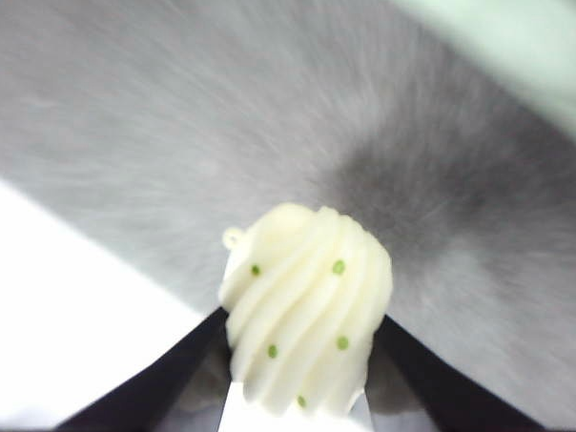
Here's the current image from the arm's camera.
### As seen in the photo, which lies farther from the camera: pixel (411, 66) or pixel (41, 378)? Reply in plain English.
Pixel (41, 378).

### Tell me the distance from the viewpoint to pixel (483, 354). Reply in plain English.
The depth is 0.187m.

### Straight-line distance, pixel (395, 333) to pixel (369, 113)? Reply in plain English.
About 0.096m apart.

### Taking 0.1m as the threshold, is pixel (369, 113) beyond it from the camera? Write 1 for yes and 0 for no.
1

